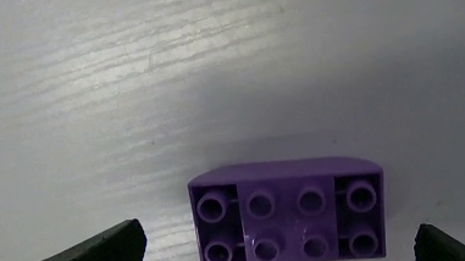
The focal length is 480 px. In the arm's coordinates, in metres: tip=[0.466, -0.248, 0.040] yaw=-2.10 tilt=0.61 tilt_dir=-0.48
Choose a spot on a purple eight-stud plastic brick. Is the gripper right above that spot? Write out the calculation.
Purple eight-stud plastic brick: pixel (310, 210)
Spot straight below the gripper: (278, 225)
Error right in the picture ≈ 0.011 m
Error up in the picture ≈ 0.007 m
Picture right, in the arm's axes = (cos(yaw), sin(yaw)) = (cos(-2.10), sin(-2.10)) = (-0.505, -0.863)
Picture up, in the arm's axes = (-sin(yaw), cos(yaw)) = (0.863, -0.505)
Move = error right * picture right + error up * picture up = 0.011 * (-0.505, -0.863) + 0.007 * (0.863, -0.505) = (0.000, -0.013) m
Target = tip + move = (0.466, -0.248) + (0.000, -0.013) = (0.466, -0.261) m
Length of the move = sqrt(0.000^2 + (-0.013)^2) = 0.013 m
Lined up (within 0.02 m)? 0.013 < 0.02, so yes
